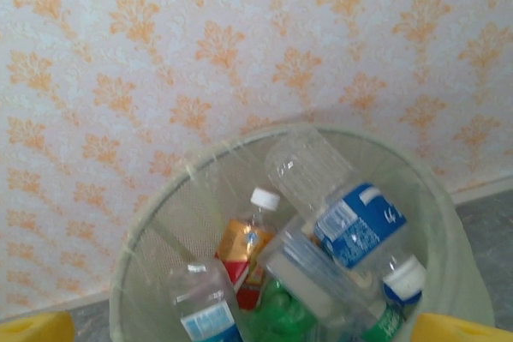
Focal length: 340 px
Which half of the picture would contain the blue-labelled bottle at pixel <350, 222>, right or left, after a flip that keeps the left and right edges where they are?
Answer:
Right
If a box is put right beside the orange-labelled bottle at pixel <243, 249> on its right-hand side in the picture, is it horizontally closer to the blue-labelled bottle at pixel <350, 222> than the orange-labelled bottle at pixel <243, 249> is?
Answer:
Yes
